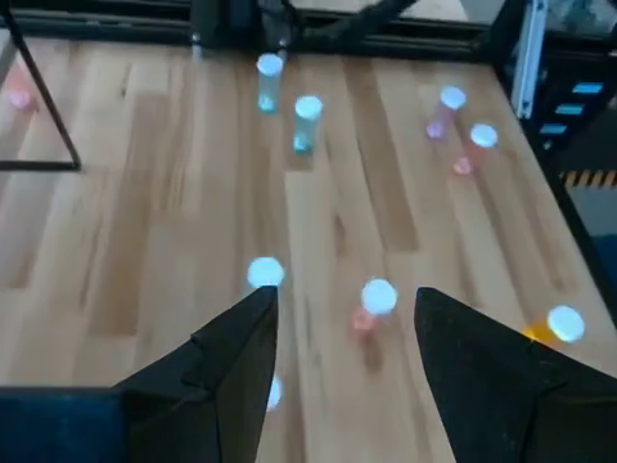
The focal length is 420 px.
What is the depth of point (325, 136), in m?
0.48
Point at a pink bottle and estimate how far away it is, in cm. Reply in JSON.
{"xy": [451, 97], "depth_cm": 45.8}
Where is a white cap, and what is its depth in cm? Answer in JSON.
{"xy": [566, 323], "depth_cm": 33.1}
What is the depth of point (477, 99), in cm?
55.7
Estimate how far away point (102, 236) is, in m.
0.38
